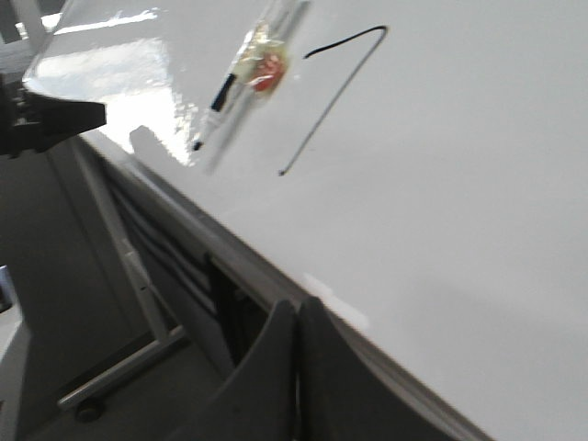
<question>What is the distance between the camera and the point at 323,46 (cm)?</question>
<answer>29.9</answer>
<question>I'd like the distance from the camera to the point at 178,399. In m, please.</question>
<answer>1.202</answer>
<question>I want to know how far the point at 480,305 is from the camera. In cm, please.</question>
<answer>18.4</answer>
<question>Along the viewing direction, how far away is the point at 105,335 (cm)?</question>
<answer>116.4</answer>
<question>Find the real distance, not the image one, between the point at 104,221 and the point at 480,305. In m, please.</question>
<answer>0.973</answer>
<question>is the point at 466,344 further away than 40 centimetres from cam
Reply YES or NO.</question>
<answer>NO</answer>
